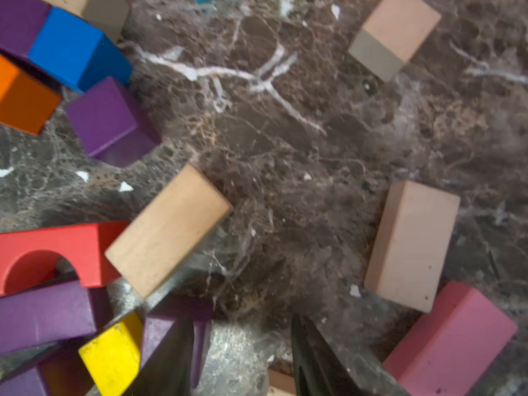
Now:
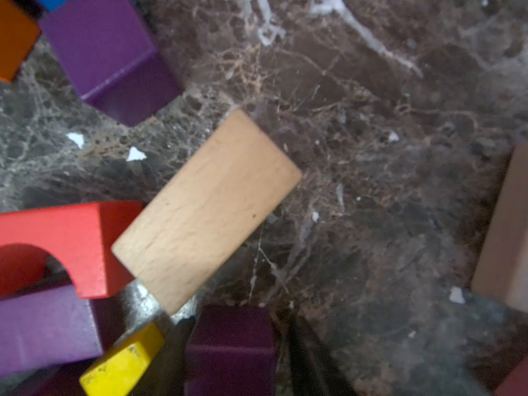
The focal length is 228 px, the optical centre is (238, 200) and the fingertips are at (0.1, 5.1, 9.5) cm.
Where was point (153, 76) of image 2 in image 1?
[137, 139]
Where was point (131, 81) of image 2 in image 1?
[122, 143]
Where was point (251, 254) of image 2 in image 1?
[207, 260]
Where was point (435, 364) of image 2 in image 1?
[341, 343]
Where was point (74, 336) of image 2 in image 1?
[76, 319]
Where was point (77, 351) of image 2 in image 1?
[77, 329]
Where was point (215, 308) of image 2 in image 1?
[176, 296]
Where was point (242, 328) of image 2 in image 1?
[194, 310]
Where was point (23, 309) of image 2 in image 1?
[41, 298]
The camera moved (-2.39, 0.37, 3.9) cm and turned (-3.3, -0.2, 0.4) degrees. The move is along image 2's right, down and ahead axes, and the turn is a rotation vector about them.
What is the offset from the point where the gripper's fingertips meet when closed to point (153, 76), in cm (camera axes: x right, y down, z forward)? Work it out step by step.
Match in image 1: (137, 139)
Lens distortion: small
Without the rotation = (137, 139) rotated by (3.3, 0.2, -0.4) degrees = (136, 126)
Parallax in y = 126 - 76 = 50 px
Pixels from centre = 126 - 200 = -74 px
Depth = (focal length * move down - pixels from centre * move ahead) / parallax = (228 * 0.37 - (-74) * 3.9) / 50 = (84.36 - (-288.6)) / 50 = 372.96 / 50 = 7.5 cm
Right of the camera: about -2.8 cm
Down from the camera: about -3.8 cm
From the fingertips = (right, down, depth) - fingertips = (-2.8, -3.8, 7.5) - (0.1, 5.1, 9.5) = (-2.9, -8.9, -2.0) cm
If I closed now, would that point be between the fingertips? no
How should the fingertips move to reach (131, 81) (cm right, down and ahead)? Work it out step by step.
Match in image 1: (122, 143)
Lens distortion: small
Without the rotation = (122, 143) rotated by (3.3, 0.2, -0.4) degrees = (121, 130)
Parallax in y = 130 - 81 = 49 px
Pixels from centre = 130 - 200 = -70 px
Depth = (focal length * move down - pixels from centre * move ahead) / parallax = (228 * 0.37 - (-70) * 3.9) / 49 = (84.36 - (-273)) / 49 = 357.36 / 49 = 7.3 cm
Right of the camera: about -3.5 cm
Down from the camera: about -3.6 cm
From the fingertips = (right, down, depth) - fingertips = (-3.5, -3.6, 7.3) - (0.1, 5.1, 9.5) = (-3.6, -8.7, -2.2) cm
If I closed now, would that point be between the fingertips? no
